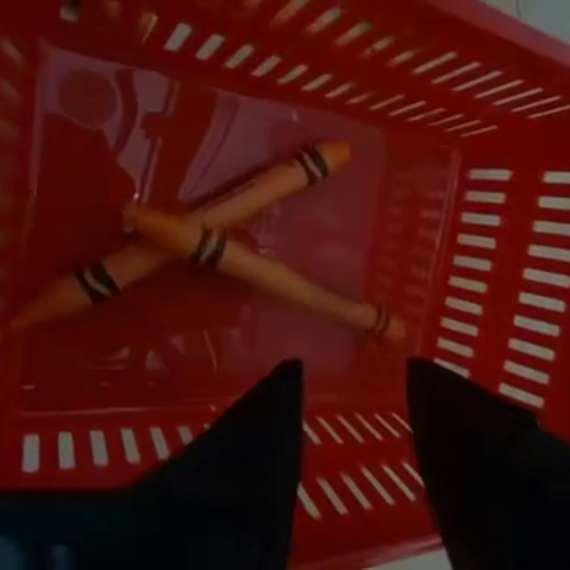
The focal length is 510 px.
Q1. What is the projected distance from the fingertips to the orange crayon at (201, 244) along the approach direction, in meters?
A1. 0.026

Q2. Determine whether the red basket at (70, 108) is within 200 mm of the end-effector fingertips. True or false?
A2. true

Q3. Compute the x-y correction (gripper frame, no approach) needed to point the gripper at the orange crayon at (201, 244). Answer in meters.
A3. left 0.038 / up 0.023

